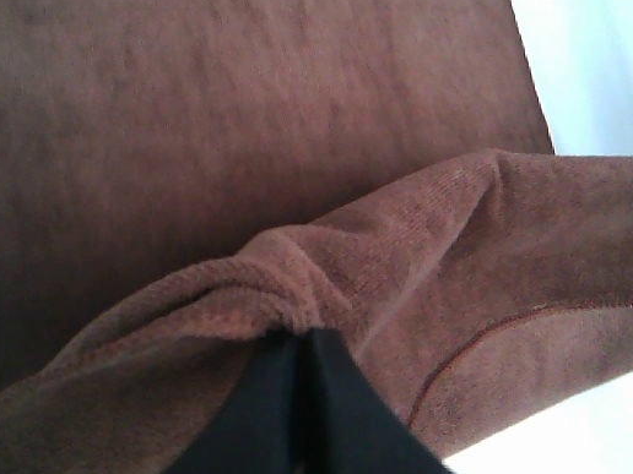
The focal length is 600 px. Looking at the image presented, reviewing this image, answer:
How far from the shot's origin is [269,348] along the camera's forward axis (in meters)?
0.11

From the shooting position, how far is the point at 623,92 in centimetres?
45.1

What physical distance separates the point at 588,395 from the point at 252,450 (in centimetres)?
31.8

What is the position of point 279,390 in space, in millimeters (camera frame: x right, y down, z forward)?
(-6, 23, 93)

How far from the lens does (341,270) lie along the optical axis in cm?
15.4

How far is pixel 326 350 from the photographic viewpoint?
107 mm

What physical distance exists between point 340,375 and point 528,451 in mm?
250

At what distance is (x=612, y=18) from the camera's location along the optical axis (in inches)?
18.34

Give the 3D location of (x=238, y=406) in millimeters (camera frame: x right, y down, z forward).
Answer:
(-11, 24, 88)

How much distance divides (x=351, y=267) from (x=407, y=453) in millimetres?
80

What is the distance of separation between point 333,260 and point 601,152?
1.076 feet

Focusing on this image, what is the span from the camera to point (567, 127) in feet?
1.30

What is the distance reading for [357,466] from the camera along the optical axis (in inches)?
2.92

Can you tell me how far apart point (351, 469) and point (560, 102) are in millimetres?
377

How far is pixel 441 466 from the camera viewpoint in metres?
0.08

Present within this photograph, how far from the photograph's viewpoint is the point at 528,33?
393 mm

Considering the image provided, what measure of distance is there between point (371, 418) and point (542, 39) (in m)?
0.38

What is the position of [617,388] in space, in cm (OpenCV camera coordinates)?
(17.5, 8.8, 36.5)
